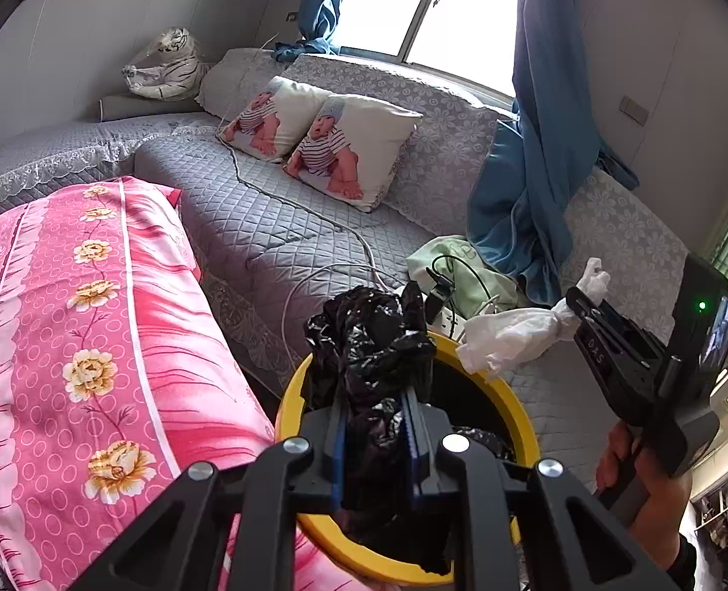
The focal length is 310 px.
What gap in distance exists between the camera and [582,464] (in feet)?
1.247

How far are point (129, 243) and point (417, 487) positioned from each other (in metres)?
0.383

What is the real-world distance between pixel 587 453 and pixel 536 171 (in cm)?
68.2

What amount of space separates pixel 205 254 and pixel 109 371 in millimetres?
513

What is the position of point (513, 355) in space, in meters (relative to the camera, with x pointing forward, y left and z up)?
(0.217, -0.114, -0.045)

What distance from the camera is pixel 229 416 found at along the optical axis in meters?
0.213

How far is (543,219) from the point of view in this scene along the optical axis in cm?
68.7

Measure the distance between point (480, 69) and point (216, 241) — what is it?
146.9 centimetres

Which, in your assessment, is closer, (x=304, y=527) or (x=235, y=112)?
(x=304, y=527)

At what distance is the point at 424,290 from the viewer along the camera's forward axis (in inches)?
24.13

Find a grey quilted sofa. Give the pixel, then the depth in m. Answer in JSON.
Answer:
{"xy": [281, 228], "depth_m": 0.662}

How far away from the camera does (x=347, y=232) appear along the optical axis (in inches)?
30.68

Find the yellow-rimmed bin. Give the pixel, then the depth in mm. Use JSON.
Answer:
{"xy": [291, 411], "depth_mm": 235}

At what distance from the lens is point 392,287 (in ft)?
2.009

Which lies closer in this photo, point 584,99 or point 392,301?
point 392,301

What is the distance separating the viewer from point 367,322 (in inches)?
5.22

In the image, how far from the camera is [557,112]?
25.29 inches

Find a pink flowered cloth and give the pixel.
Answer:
[93, 345]

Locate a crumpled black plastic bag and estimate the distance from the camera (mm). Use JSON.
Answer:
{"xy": [372, 339], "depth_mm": 127}

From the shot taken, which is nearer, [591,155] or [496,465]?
[496,465]

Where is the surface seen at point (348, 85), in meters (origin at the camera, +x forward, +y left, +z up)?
(1.082, 0.072, 0.869)
